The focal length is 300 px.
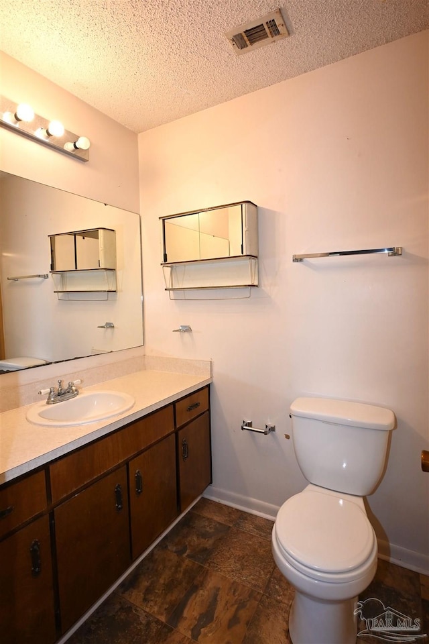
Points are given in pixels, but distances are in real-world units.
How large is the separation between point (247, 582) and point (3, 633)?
101 cm

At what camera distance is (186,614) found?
4.30 feet

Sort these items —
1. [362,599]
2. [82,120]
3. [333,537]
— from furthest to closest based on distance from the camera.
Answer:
[82,120] → [362,599] → [333,537]

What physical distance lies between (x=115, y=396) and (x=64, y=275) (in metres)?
0.75

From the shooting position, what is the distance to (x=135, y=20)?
1279mm

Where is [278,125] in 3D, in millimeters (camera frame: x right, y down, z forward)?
(363, -1113, 1706)

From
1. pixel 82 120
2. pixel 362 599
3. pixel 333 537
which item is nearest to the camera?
pixel 333 537

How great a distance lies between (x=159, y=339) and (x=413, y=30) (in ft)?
6.97

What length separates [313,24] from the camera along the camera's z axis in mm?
1313

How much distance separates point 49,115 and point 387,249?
1854 millimetres

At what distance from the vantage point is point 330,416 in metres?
1.44

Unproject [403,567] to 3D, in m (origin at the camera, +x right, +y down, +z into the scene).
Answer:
(0.96, 1.24, 1.52)

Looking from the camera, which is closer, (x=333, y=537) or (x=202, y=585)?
(x=333, y=537)

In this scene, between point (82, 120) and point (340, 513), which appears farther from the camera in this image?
point (82, 120)

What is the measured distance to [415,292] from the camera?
4.69 feet

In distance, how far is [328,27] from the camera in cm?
133

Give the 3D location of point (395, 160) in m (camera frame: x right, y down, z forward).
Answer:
(0.87, -0.77, 1.44)

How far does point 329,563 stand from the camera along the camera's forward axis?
1.03m

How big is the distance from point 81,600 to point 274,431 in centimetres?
118

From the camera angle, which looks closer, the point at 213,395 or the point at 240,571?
the point at 240,571

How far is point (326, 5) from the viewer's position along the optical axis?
123 centimetres

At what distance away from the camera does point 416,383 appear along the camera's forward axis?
1450 millimetres

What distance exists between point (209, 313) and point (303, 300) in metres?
0.61
